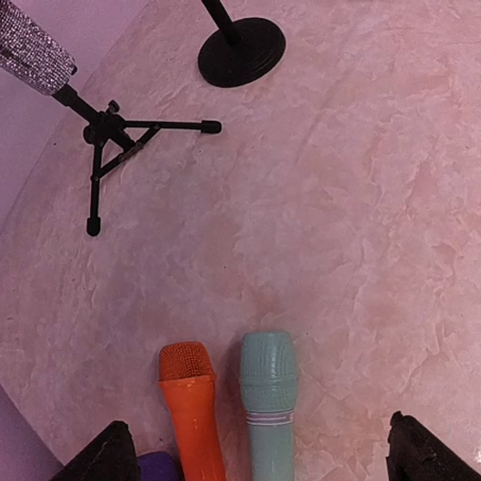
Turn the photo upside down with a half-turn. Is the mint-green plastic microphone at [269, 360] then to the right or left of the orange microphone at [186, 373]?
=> left
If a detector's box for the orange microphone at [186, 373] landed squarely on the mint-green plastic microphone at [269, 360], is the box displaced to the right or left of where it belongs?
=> right
